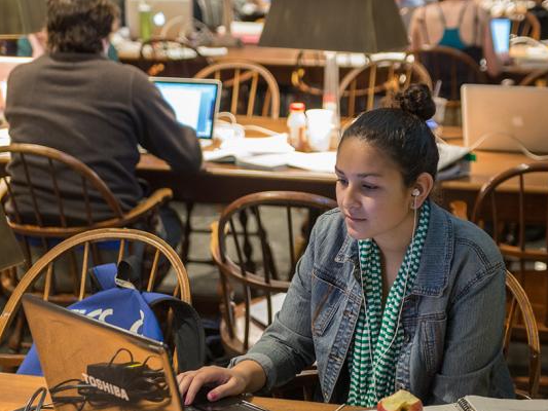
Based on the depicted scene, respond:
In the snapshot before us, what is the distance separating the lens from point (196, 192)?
11.3 ft

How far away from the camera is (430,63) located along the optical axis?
16.8 ft

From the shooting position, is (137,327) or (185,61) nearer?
(137,327)

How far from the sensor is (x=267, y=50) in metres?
6.09

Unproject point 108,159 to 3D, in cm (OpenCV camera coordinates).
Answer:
(-50, -14, 314)

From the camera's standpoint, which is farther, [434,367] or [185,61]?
[185,61]

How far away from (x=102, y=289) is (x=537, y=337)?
2.77 ft

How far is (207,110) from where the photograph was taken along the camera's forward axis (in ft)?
12.1

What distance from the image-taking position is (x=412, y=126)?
1.80m

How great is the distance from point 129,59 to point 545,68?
89.4 inches

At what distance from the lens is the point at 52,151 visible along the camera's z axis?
115 inches

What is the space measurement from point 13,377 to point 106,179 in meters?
1.37

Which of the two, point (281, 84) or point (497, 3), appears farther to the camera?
point (497, 3)

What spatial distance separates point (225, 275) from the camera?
2682 mm

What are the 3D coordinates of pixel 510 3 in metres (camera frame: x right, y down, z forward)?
(1.72, -1.47, 7.44)

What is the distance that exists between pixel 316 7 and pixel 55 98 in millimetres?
837

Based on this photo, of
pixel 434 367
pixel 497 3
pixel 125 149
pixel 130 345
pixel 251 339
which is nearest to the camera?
pixel 130 345

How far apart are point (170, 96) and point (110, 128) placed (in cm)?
61

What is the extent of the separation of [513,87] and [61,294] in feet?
5.13

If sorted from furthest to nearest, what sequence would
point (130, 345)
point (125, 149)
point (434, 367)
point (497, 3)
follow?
point (497, 3), point (125, 149), point (434, 367), point (130, 345)

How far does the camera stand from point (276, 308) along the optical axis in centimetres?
284

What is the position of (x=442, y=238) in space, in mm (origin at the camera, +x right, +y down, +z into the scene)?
(293, 58, 1791)

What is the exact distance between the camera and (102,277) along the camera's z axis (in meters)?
2.01
